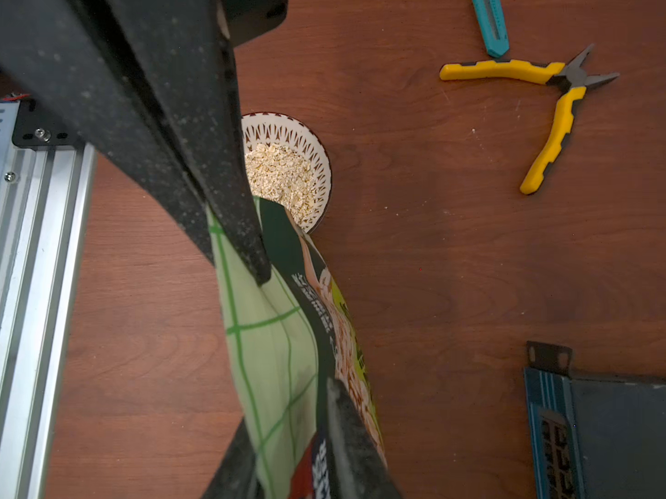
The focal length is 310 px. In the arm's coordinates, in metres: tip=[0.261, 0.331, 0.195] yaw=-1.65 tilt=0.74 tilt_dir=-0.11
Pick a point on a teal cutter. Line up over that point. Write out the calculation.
Teal cutter: pixel (488, 2)
Spot straight below the gripper: (299, 347)
Error right in the picture ≈ 0.211 m
Error up in the picture ≈ 0.348 m
Picture right, in the arm's axes = (cos(yaw), sin(yaw)) = (cos(-1.65), sin(-1.65)) = (-0.079, -0.997)
Picture up, in the arm's axes = (-sin(yaw), cos(yaw)) = (0.997, -0.079)
Move = error right × picture right + error up × picture up = 0.211 × (-0.079, -0.997) + 0.348 × (0.997, -0.079) = (0.330, -0.238) m
New position = tip + move = (0.261, 0.331) + (0.330, -0.238) = (0.591, 0.093) m
Distance to move = √(0.330² + (-0.238)²) = 0.407 m
Lined up before the move (within 0.02 m)? 0.407 ≥ 0.02, so no
